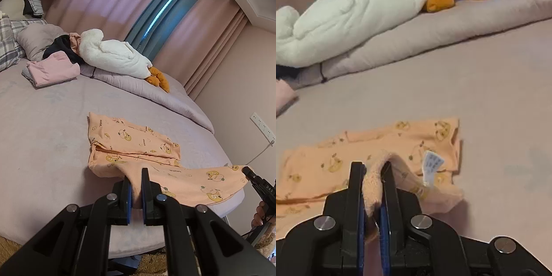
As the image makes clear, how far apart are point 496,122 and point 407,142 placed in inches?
6.04

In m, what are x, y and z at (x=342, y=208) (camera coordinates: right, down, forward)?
(-0.023, 0.024, 0.088)

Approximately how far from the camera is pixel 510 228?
0.289 meters

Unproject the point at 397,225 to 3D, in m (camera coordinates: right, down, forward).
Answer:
(-0.004, 0.027, 0.082)

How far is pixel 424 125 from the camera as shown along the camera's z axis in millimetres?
482

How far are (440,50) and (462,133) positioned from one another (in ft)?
1.198

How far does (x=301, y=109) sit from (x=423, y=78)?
0.366 metres

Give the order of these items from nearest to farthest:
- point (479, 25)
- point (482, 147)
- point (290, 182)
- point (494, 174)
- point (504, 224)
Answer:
point (504, 224) < point (494, 174) < point (482, 147) < point (290, 182) < point (479, 25)

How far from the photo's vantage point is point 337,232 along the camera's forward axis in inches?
3.02

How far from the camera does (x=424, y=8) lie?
2.816 ft

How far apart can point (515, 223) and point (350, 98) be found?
531 millimetres

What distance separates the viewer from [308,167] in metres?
0.490

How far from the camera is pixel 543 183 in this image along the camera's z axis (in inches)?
12.50

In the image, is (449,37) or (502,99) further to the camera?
(449,37)

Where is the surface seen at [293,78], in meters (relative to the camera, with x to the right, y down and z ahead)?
(-0.410, -0.199, 0.851)

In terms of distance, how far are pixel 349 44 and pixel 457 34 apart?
0.324m

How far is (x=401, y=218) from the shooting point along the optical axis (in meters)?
0.086

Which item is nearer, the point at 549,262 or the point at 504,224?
the point at 549,262

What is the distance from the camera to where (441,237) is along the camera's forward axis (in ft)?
0.256

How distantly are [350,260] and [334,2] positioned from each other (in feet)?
2.742

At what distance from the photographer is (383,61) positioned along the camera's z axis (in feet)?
2.546

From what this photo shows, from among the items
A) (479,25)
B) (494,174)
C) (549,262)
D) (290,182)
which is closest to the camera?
(549,262)

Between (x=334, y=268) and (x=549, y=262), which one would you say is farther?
(x=549, y=262)
